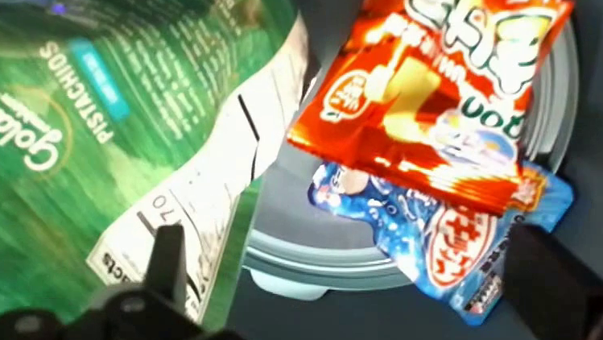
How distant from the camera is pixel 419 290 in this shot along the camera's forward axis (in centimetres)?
32.7

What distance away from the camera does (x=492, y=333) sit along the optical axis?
29.1 cm

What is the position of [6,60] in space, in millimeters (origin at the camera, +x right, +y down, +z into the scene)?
(-68, -25, 131)

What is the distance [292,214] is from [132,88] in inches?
7.58

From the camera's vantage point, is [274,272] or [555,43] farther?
[274,272]

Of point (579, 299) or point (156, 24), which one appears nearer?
point (579, 299)

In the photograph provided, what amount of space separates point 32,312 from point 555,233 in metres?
0.246

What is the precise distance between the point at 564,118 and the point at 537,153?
20 mm

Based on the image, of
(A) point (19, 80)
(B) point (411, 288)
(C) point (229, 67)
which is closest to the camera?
(A) point (19, 80)

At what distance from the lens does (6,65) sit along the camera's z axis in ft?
0.431

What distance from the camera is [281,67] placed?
0.217m

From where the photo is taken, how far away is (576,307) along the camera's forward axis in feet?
0.440

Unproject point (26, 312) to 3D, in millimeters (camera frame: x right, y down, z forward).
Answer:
(-51, 26, 104)

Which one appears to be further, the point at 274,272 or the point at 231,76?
the point at 274,272

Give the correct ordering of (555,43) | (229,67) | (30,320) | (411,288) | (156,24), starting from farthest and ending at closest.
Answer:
1. (411,288)
2. (555,43)
3. (229,67)
4. (156,24)
5. (30,320)

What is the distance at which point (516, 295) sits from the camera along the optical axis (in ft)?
0.532

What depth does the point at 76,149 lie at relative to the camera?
5.68 inches

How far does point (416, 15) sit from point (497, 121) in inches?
2.20

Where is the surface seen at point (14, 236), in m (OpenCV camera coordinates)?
(-0.067, 0.016, 0.132)

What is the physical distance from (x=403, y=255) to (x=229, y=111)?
0.159 metres

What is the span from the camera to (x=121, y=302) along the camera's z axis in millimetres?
111

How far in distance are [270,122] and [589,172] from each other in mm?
147

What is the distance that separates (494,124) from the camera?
0.850ft
